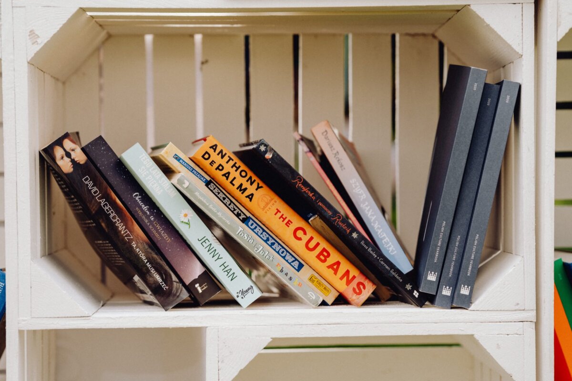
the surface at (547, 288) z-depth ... 65 centimetres.
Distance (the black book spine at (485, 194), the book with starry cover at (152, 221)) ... 34 centimetres.
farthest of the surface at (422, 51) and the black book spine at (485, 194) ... The surface at (422, 51).
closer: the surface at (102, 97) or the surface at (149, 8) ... The surface at (149, 8).
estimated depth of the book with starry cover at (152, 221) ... 66 centimetres.
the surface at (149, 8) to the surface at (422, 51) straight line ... 37 centimetres.
